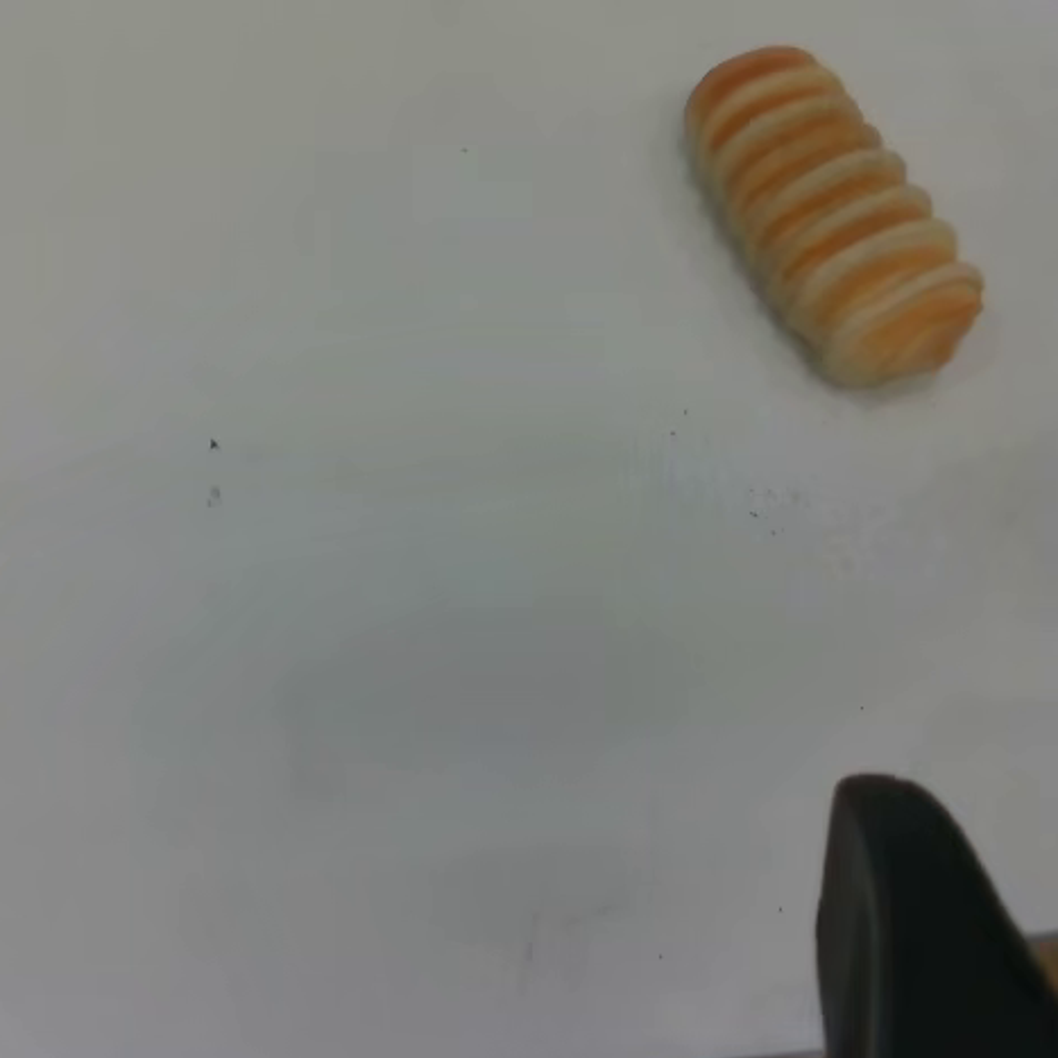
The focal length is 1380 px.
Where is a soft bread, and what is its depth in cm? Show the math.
Pixel: (834, 214)
Edge pixels: (713, 71), (937, 371)
Size in pixels = √((937 - 713)² + (371 - 71)²) = 374 px
Actual size ≈ 14.3 cm
Distance from the camera = focal length × actual size / size in pixels = 1380 × 14.3 / 374 = 52.8 cm
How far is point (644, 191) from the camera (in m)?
0.542
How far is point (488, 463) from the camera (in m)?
0.491
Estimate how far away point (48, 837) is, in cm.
43.8
